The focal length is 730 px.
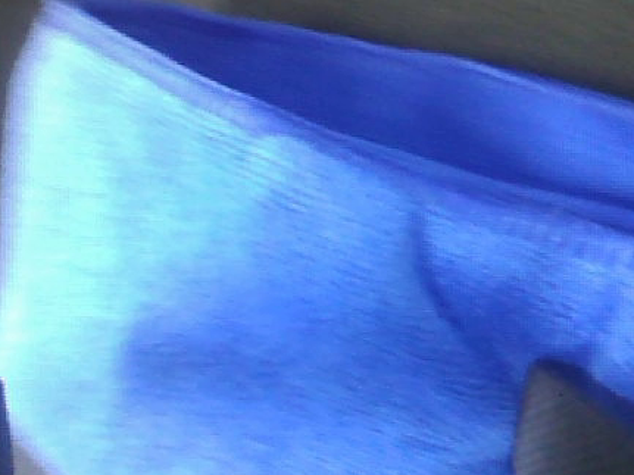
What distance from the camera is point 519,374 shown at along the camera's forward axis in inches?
5.02

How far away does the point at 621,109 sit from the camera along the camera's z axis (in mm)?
128

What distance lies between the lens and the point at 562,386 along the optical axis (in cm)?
10.9

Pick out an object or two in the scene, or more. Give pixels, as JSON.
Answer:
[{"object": "towel", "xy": [271, 288]}]

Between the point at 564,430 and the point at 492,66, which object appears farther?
the point at 492,66

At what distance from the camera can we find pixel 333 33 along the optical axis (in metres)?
0.162

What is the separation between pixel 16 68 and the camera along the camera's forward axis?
219 millimetres

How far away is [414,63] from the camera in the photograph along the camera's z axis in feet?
0.466

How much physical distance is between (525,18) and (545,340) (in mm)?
60

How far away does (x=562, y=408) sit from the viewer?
0.108 meters

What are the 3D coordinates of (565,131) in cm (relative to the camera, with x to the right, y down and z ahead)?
(4.2, -1.8, 13.1)

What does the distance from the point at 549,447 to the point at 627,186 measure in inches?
1.74

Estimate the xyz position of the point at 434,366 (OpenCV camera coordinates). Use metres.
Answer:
(0.021, 0.023, 0.132)

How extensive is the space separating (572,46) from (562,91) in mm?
10

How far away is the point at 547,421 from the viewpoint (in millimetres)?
113

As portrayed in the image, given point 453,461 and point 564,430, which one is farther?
point 453,461

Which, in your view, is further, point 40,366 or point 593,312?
point 40,366
